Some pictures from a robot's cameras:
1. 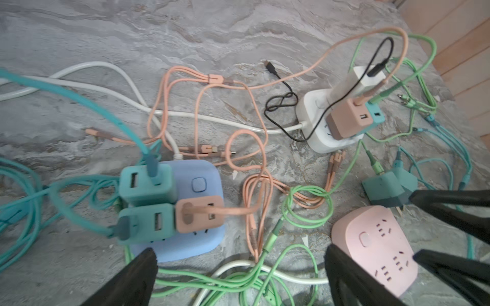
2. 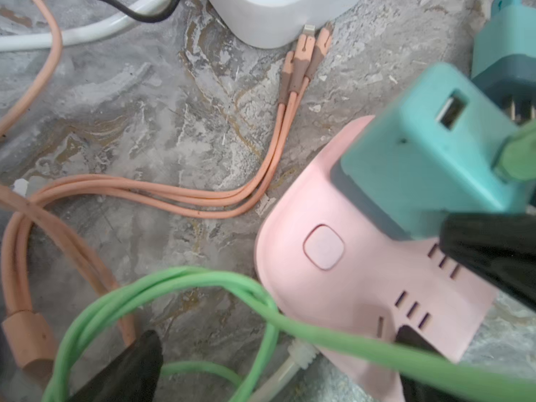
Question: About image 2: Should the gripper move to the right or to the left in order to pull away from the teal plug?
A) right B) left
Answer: B

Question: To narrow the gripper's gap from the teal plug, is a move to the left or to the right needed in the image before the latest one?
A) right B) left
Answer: B

